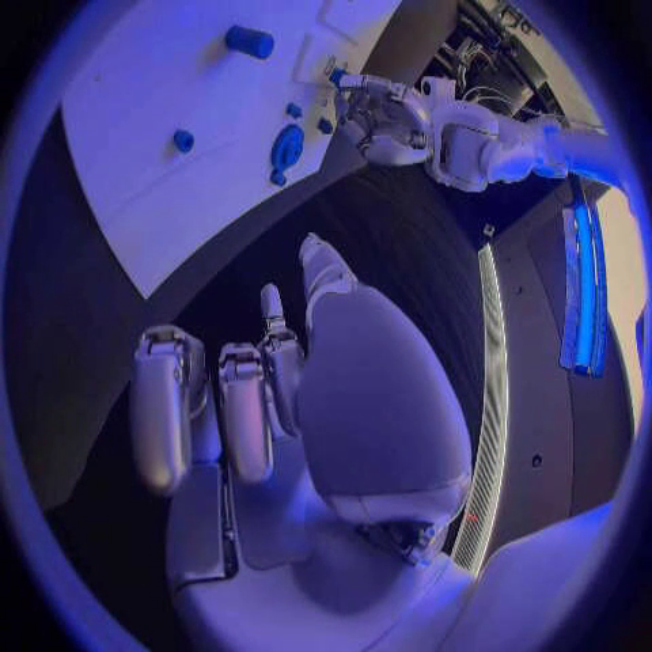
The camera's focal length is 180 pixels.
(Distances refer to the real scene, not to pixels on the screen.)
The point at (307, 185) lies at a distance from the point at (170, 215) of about 34cm.
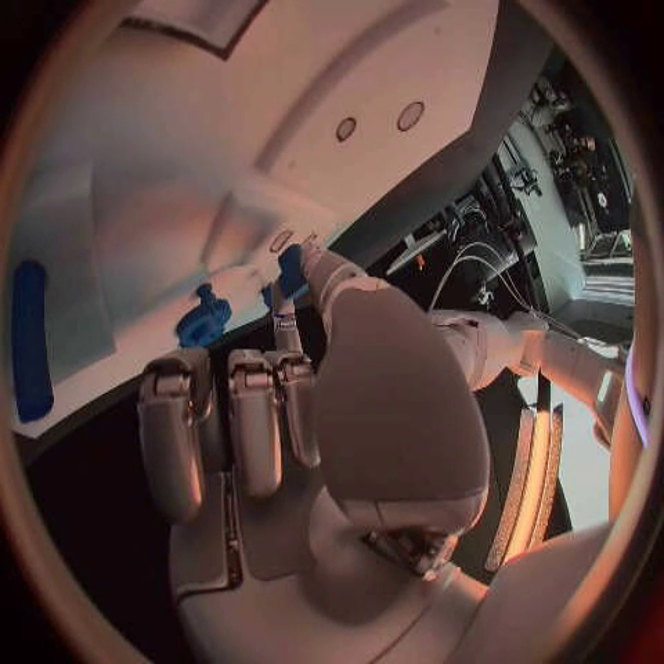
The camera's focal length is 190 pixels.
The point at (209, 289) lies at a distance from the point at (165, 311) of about 4cm.
